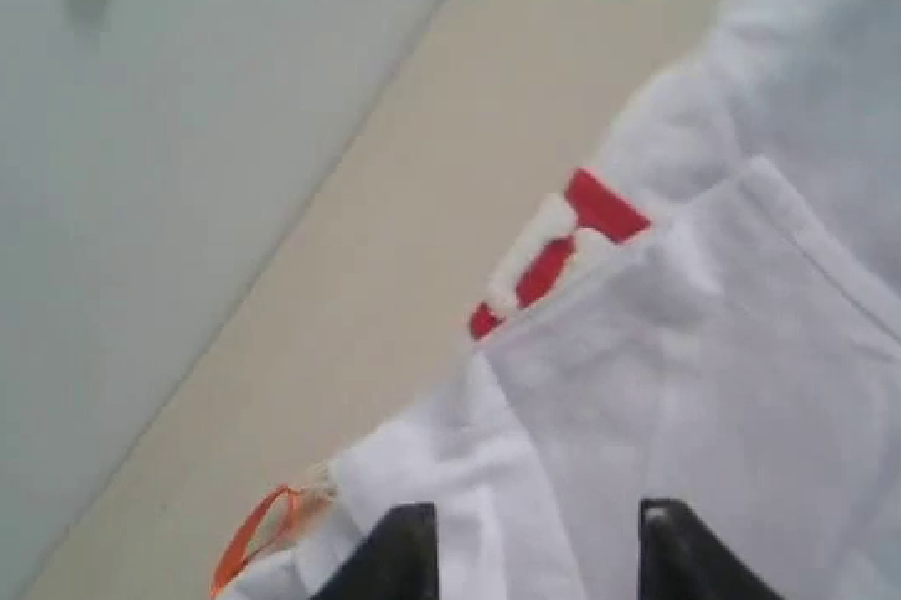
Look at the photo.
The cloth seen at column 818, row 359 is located 15 centimetres from the end effector's fingertips.
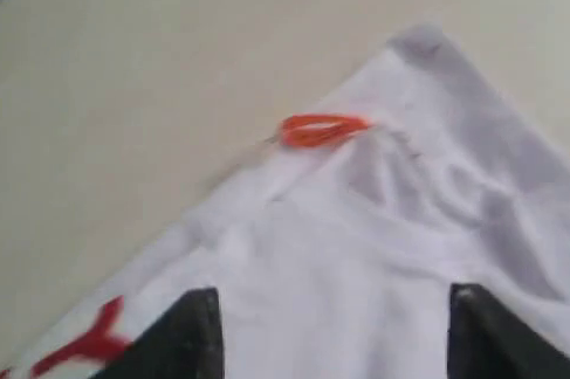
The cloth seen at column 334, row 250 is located 18 centimetres from the end effector's fingertips.
